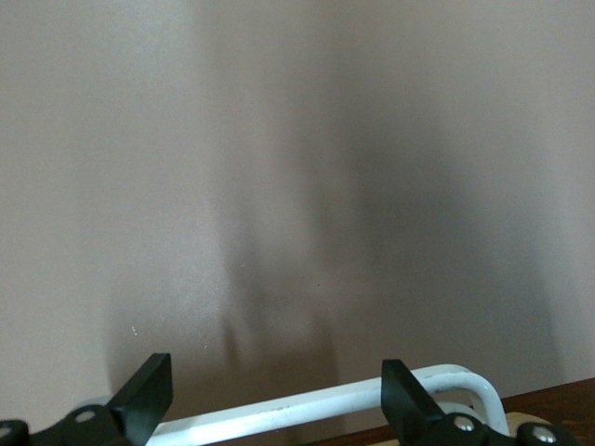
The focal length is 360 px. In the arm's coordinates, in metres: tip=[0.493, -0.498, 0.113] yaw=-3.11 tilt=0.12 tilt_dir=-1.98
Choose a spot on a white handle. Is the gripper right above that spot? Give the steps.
White handle: at (325, 402)
Going straight down, the gripper lands at: (280, 309)
Offset right in the picture ≈ 0.020 m
Offset up in the picture ≈ -0.011 m
Picture right, in the arm's axes = (cos(yaw), sin(yaw)) = (cos(-3.11), sin(-3.11)) = (-1.000, -0.032)
Picture up, in the arm's axes = (-sin(yaw), cos(yaw)) = (0.032, -1.000)
Move = offset right × picture right + offset up × picture up = 0.020 × (-1.000, -0.032) + (-0.011) × (0.032, -1.000) = (-0.020, 0.010) m
New position = tip + move = (0.493, -0.498) + (-0.020, 0.010) = (0.473, -0.488) m
Distance to move = √((-0.020)² + 0.010²) = 0.022 m
Lined up (within 0.02 m)? 0.022 ≥ 0.02, so no
